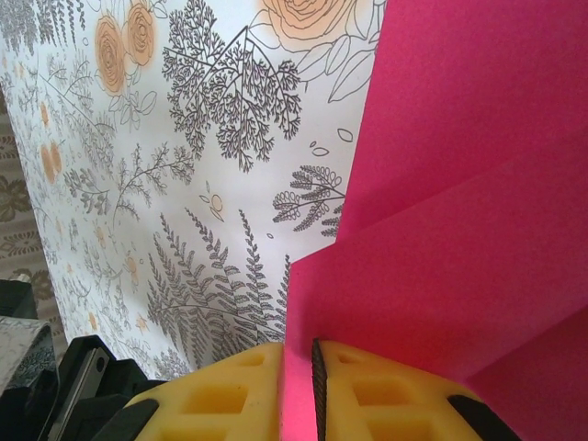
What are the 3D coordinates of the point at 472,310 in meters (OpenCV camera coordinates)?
(0.031, 0.016, 0.062)

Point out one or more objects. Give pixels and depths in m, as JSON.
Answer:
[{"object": "paper", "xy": [459, 230], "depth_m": 0.060}]

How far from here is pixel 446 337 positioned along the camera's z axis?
2.62 inches

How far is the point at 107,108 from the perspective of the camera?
0.21m

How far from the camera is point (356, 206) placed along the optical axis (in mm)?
96

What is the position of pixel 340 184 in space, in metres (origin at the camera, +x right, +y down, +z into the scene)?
(0.013, -0.010, 0.103)

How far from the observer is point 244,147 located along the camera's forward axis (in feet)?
0.43

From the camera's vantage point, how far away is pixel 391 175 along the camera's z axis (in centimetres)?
8.6

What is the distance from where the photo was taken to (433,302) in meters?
0.07

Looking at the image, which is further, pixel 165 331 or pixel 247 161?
pixel 165 331

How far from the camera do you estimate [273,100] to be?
115 mm

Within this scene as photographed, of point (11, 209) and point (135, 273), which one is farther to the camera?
point (11, 209)

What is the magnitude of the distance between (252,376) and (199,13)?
0.13 metres

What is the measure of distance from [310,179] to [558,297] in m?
0.07

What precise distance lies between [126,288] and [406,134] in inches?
9.57

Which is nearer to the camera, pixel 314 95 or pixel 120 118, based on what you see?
pixel 314 95

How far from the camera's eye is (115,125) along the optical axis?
210 millimetres

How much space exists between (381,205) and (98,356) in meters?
0.14
